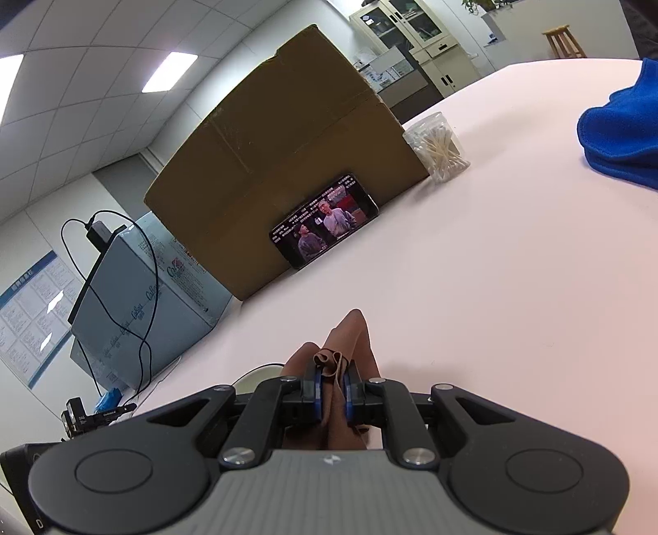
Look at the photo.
From where the camera is, is the spot at pixel (100, 159) the more distant one compared to the spot at pixel (398, 62)? -> Yes
The spot at pixel (531, 70) vs the spot at pixel (93, 172): is the first one farther from the camera? -> No
Estimate, in the real 3D scene, the distance from the spot at pixel (398, 62) to the spot at pixel (129, 187). (in feet) -> 12.1
Give the depth of the spot at pixel (365, 157) relative to the camera. (in feet) -> 1.4
Where along the depth axis is the spot at pixel (129, 187), counting from the camera? (in feet) -> 11.2
Based on this photo, what's the distance between the spot at pixel (413, 354) and the spot at pixel (531, 70)? (in feet) -> 2.8
From the spot at pixel (100, 159), how far is the spot at pixel (365, 157)? (in feet) -> 13.8
the camera and the spot at pixel (413, 354) more than 1 ft apart? -> No
